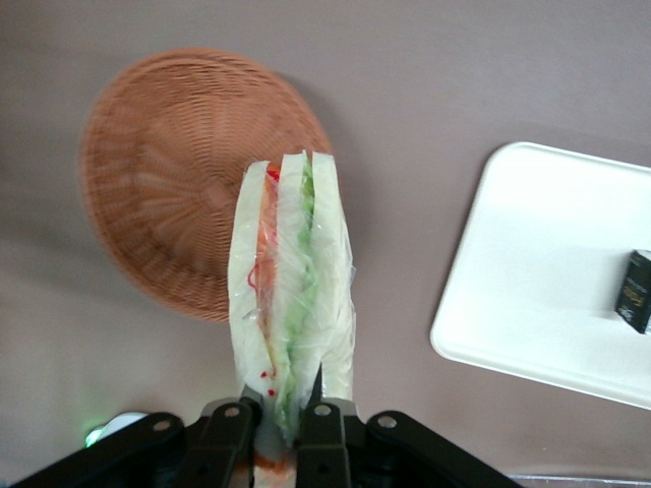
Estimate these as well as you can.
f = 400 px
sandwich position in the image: (292,296)
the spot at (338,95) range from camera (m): 0.415
